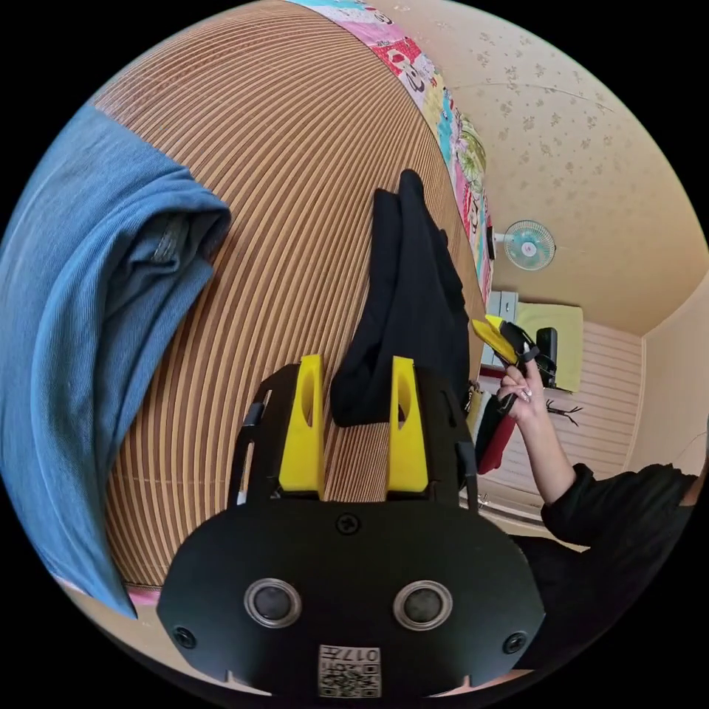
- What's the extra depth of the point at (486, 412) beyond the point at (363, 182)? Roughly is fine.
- 24 in
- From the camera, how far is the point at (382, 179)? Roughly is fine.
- 9 in
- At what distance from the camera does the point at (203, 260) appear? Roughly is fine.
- 4 in
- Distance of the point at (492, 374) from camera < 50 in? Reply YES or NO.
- NO
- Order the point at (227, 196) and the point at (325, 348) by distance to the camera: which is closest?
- the point at (227, 196)
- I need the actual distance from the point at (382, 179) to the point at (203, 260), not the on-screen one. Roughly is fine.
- 11 in
